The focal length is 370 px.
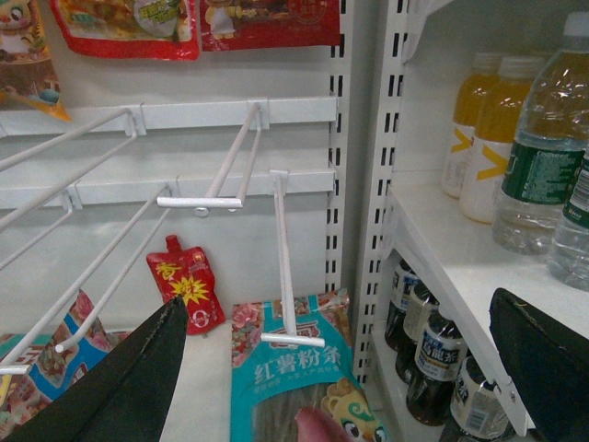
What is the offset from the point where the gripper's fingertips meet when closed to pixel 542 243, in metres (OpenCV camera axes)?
(0.239, -0.011, 0.280)

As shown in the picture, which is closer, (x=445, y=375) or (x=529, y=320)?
(x=529, y=320)

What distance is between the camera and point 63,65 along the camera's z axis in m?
0.43

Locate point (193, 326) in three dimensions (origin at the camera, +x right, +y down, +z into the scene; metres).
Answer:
(-0.181, 0.156, 0.612)

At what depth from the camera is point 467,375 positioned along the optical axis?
0.41 meters

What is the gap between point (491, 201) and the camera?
431 mm

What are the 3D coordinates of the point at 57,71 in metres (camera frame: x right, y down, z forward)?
(-0.288, -0.190, 0.429)

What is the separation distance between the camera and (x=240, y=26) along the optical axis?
39.1 cm

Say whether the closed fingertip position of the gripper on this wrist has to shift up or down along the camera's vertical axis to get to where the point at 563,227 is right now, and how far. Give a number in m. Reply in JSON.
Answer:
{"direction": "up", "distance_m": 0.027}

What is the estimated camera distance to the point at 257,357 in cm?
55.0

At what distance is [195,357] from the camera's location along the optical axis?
22.99 inches

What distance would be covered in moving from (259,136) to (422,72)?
0.23 metres

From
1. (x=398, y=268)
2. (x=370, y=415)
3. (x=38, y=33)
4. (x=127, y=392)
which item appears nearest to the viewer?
(x=127, y=392)

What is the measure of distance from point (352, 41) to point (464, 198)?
248mm

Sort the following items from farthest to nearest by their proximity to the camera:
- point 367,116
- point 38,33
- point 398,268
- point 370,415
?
point 398,268, point 367,116, point 370,415, point 38,33

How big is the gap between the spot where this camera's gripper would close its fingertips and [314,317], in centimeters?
51.7

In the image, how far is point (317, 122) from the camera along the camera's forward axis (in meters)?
0.50

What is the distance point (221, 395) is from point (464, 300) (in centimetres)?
36.5

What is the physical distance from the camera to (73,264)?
56.8 centimetres

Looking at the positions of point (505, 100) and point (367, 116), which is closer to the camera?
point (505, 100)

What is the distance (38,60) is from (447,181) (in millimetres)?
513

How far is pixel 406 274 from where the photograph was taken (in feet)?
1.91

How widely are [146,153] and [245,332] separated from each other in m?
0.32

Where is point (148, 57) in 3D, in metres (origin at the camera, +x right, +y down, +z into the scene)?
(-0.172, -0.195, 0.407)

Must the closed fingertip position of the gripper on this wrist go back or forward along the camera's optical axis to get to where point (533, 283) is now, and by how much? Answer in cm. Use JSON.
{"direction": "forward", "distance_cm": 25.3}

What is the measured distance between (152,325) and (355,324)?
66.3cm

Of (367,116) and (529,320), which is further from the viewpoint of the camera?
(367,116)
